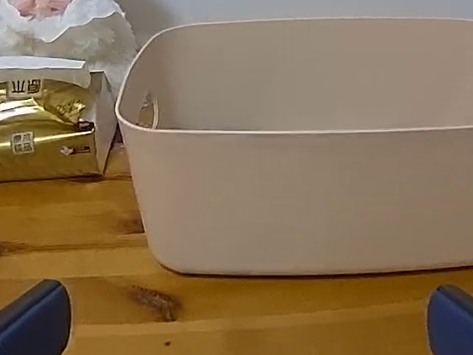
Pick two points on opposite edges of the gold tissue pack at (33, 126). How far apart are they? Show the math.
Physical span ≈ 10.9 cm
Opposite edges: (29, 56), (36, 179)
Span in pixels = √((36 - 29)² + (179 - 56)²) = 123 px
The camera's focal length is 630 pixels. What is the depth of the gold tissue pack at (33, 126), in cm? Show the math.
Distance = focal length · physical span / span in pixels = 630 · 10.9 / 123 = 55.8 cm
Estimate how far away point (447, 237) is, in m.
0.387
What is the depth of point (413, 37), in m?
0.526
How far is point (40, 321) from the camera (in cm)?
12.2
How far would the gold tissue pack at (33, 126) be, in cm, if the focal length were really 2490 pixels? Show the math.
Distance = focal length · physical span / span in pixels = 2490 · 10.9 / 123 = 220.7 cm
